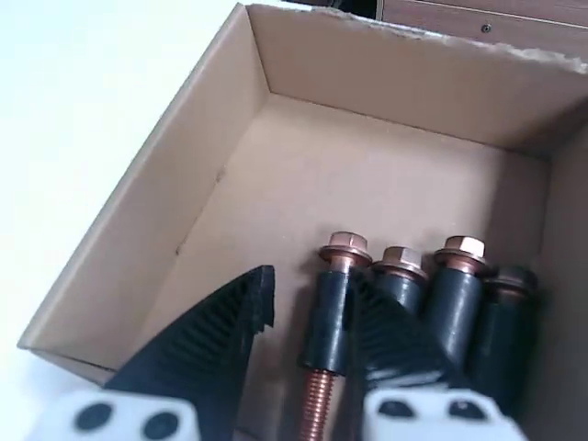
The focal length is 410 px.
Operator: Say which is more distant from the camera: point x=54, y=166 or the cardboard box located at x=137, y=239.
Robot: Point x=54, y=166
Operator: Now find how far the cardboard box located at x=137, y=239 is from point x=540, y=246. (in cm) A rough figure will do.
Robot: Approx. 16 cm
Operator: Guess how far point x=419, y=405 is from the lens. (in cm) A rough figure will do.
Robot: Approx. 8 cm
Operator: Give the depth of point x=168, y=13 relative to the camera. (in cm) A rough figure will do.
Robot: Approx. 27 cm
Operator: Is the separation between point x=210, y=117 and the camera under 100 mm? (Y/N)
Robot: N
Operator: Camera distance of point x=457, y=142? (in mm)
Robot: Approx. 196 mm
